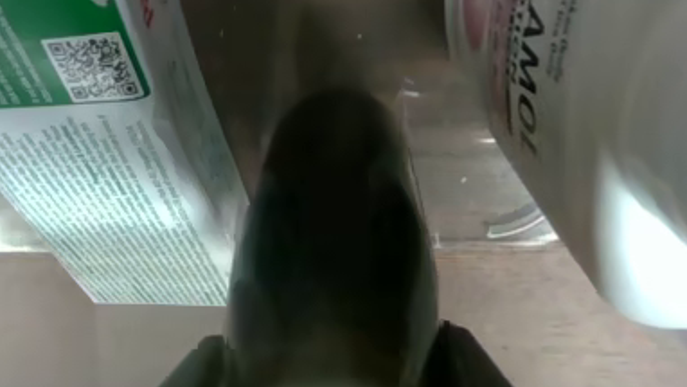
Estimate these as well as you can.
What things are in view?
A box with printed text and a QR code, a white bottle with dark lettering, a dark rounded object in the middle, and a clear, shiny surface or container behind them.
What is the depth value of the white bottle at (673, 101)? No need to be exact.
5 cm.
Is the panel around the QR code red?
No, the panel around the QR code is green.
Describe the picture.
A blurry close-up shows a dark rounded object in the middle, between a green and white printed box on the left and a white bottle with dark lettering on the right.
Can you estimate how far the white bottle at (673, 101) is from the surface at (407, 135)? No need to be exact.
12 cm.
What depth does the camera see the surface at (446, 251) at? No need to be exact.
19 cm.
depth of the surface at (407, 135)
No need to be exact.
17 cm.
